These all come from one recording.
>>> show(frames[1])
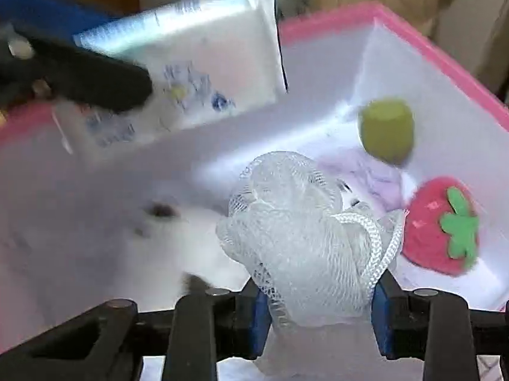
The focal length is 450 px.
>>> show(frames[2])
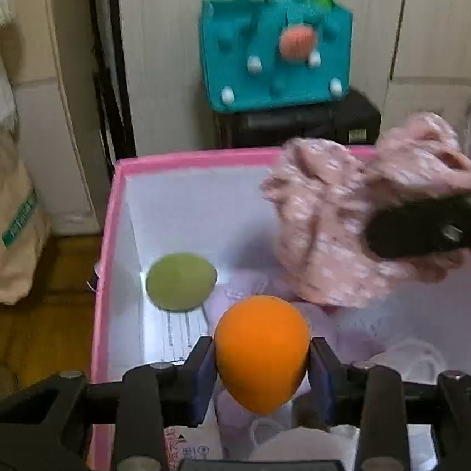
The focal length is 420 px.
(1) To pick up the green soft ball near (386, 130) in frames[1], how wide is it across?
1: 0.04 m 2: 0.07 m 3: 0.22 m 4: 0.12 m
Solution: 1
